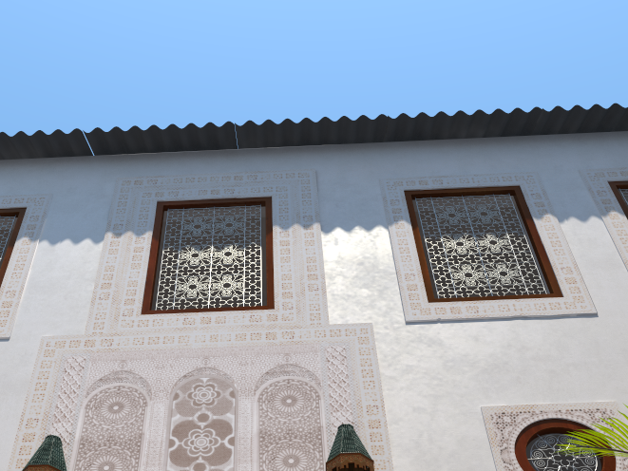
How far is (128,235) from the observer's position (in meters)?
4.52

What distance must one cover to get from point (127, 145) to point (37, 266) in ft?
3.91

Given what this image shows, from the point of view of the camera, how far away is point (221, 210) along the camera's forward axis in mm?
4845

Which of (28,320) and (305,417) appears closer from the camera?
(305,417)

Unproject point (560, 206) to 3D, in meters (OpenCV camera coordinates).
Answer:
(1.33, -0.14, 4.69)

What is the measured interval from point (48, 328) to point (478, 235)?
118 inches

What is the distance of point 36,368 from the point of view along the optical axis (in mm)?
3693

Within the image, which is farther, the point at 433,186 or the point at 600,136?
the point at 600,136

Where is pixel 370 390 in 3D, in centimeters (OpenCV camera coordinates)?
(25, 66, 357)

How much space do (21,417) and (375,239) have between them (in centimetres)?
202

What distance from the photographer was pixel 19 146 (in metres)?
5.16

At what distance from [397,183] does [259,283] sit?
4.66 feet

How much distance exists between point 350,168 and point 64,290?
182 centimetres

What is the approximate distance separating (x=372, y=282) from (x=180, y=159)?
1622 mm

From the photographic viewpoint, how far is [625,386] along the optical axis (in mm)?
3583

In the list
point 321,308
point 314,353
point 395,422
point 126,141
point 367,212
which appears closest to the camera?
point 395,422

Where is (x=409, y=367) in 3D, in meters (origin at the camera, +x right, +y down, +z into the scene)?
(0.43, 0.58, 3.69)

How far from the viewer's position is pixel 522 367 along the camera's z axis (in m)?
3.68

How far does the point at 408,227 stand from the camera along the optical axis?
4.54m

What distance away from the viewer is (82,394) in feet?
11.7

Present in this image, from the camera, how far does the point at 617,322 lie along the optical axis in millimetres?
3921

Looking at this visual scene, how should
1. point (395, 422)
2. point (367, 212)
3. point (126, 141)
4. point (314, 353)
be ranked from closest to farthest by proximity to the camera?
point (395, 422) < point (314, 353) < point (367, 212) < point (126, 141)

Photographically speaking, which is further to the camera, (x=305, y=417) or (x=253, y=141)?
(x=253, y=141)
